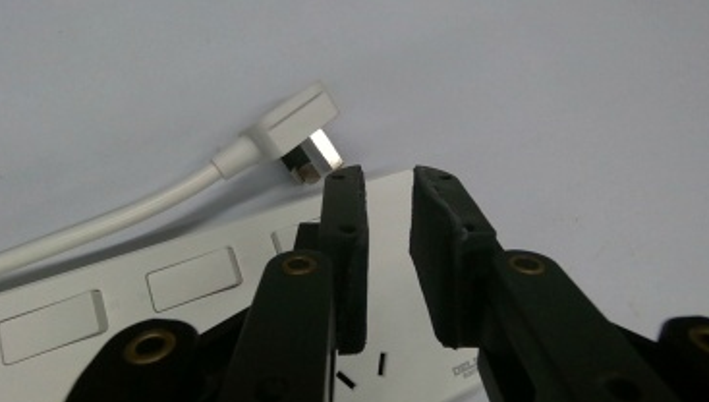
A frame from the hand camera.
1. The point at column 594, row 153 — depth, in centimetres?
21.8
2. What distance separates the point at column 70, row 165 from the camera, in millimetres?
174
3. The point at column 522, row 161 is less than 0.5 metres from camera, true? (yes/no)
Yes
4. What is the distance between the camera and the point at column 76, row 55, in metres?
0.190
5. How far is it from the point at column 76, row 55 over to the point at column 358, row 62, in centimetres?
13.0
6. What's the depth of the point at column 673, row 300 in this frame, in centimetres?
19.9
